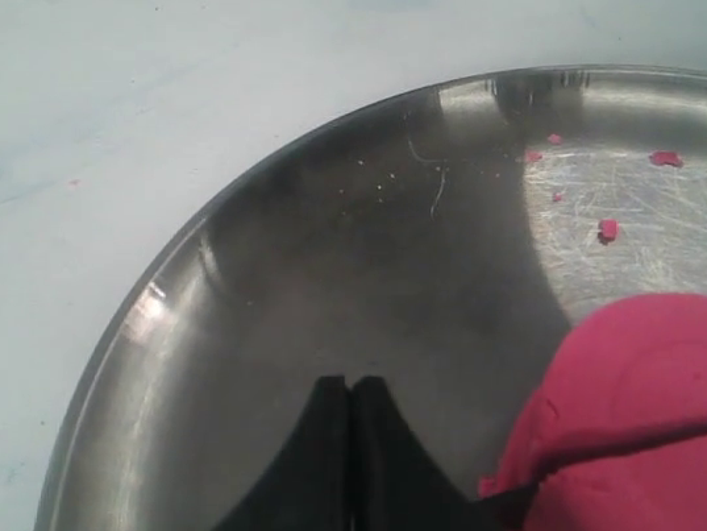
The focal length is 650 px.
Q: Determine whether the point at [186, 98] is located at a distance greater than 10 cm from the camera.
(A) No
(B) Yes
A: (B) Yes
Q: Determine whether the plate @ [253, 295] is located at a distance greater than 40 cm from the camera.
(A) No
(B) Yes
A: (A) No
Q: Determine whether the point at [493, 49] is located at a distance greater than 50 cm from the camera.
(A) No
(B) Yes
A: (A) No
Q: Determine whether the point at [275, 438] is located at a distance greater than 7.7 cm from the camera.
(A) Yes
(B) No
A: (A) Yes
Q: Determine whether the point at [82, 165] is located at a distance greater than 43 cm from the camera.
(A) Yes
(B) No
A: (B) No
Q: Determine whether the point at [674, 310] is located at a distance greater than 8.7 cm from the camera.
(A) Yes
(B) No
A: (A) Yes
